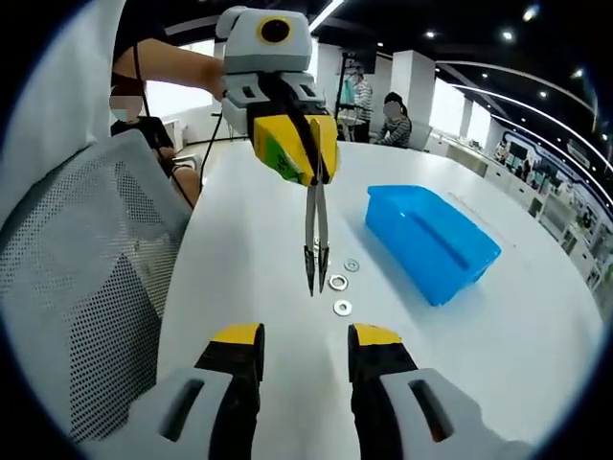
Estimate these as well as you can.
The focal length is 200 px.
Is the slim metal tweezers near <322, 220> more remote from the camera than the spot at pixel <424, 252>?
1. No
2. Yes
=> 1.
Check which of the spot at pixel <365, 264> and the spot at pixel <165, 103> is farther from the camera.
1. the spot at pixel <165, 103>
2. the spot at pixel <365, 264>
=> 1.
Which one's nearer, the spot at pixel <329, 342> or the spot at pixel <364, 268>?
1. the spot at pixel <364, 268>
2. the spot at pixel <329, 342>
=> 2.
So how far away from us is the spot at pixel <342, 319> in this picture?
1. 157 mm
2. 368 mm
3. 240 mm
4. 564 mm
=> 1.
What's the distance between the spot at pixel <424, 252> and the slim metal tweezers near <322, 220>?
1. 125 mm
2. 180 mm
=> 1.
Compute the norm of the vector from the spot at pixel <440, 172> to the spot at pixel <342, 319>.
1. 1536 mm
2. 1015 mm
3. 671 mm
=> 3.
